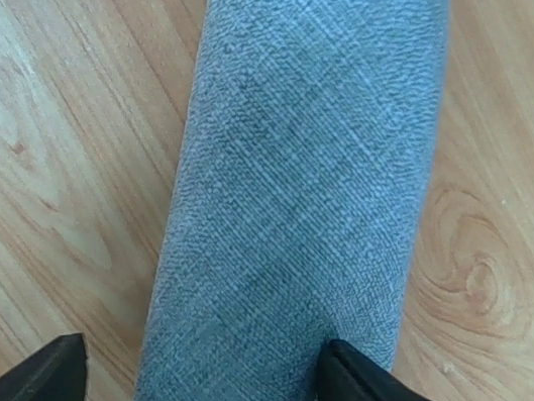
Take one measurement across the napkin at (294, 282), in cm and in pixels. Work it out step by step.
Physical size ≈ 5.4 cm
Endpoints: (160, 259), (402, 302)
Size in pixels = √((402 - 160)² + (302 - 259)²) = 246 px
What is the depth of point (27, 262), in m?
0.159
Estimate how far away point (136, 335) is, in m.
0.169
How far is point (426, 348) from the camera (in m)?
0.188
